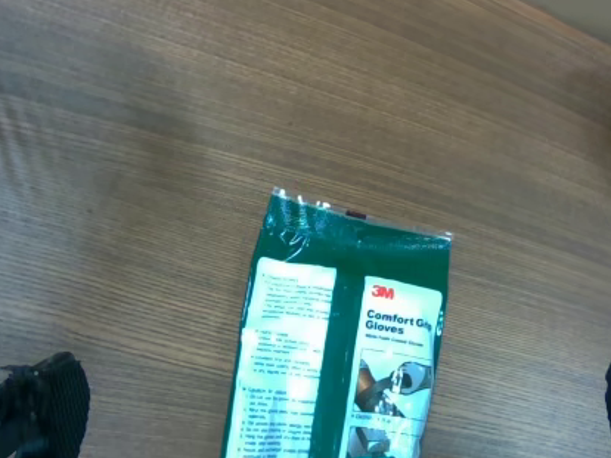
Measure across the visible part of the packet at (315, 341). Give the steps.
Actual span ≈ 13.1 cm
Edge pixels: (241, 330), (437, 360)
Apparent span = √((437 − 241)² + (360 − 330)²) = 198 px
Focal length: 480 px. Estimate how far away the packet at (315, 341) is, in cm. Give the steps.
Depth = focal length × actual span / apparent span = 480 × 13.1 / 198 = 31.8 cm
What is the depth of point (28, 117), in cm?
29.0
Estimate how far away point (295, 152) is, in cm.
34.2
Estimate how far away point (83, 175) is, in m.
0.292
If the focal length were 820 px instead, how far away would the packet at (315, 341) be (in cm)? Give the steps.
Depth = focal length × actual span / apparent span = 820 × 13.1 / 198 = 54.3 cm
